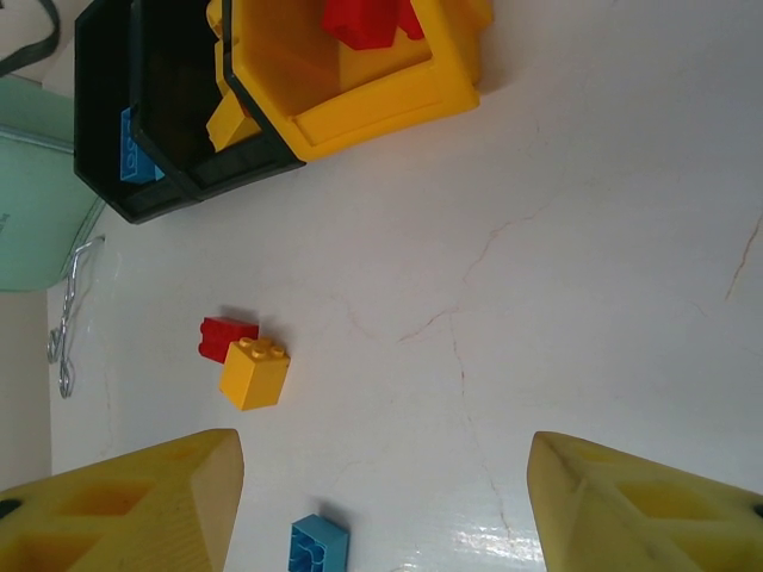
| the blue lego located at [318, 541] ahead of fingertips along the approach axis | 11.3 centimetres |
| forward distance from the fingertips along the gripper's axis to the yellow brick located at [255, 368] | 18.6 centimetres |
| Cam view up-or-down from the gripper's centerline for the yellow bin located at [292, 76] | Up |
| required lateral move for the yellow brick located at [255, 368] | Left |
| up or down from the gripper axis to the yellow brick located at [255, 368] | Down |
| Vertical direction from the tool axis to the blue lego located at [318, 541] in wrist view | Down |
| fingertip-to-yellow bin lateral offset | Left by 5.6 centimetres |
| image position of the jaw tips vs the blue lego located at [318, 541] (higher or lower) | Higher |
